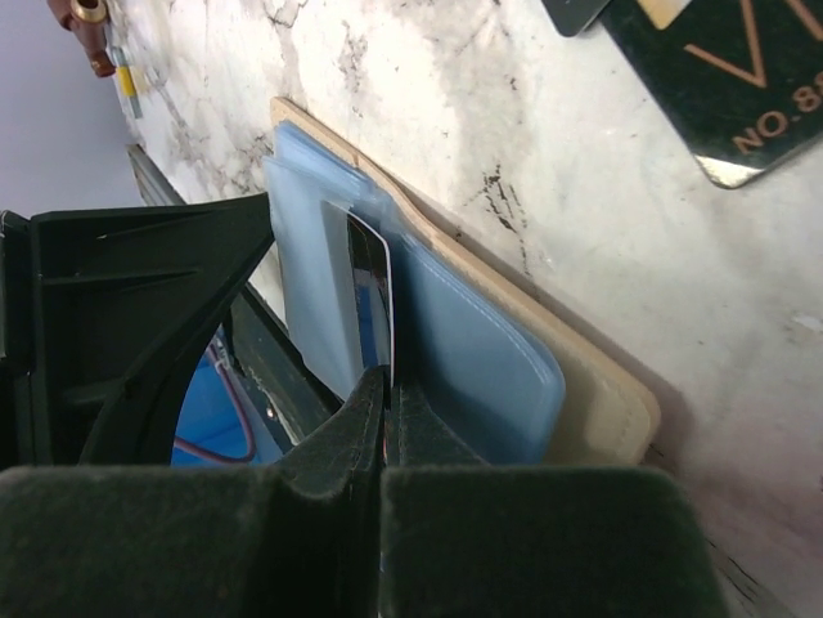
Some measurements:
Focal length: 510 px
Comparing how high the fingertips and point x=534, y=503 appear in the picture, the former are higher.
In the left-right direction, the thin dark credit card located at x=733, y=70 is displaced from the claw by 4.3 centimeters right.
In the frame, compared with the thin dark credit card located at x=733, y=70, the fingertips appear lower.
